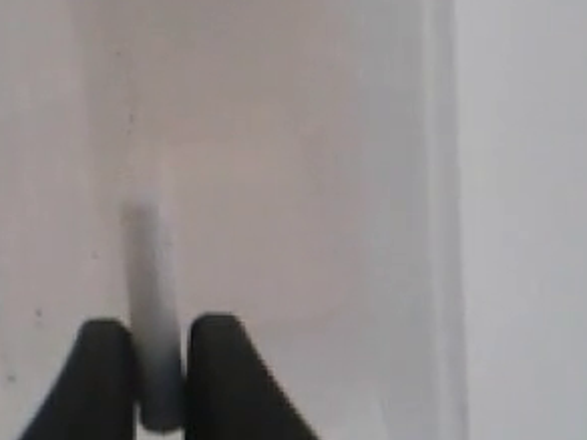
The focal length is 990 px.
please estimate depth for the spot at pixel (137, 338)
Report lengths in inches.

4.4 in

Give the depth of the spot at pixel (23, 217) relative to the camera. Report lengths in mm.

214 mm

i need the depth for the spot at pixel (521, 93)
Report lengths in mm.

208 mm

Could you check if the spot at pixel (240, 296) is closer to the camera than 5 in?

No

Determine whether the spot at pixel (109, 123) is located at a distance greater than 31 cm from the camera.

No

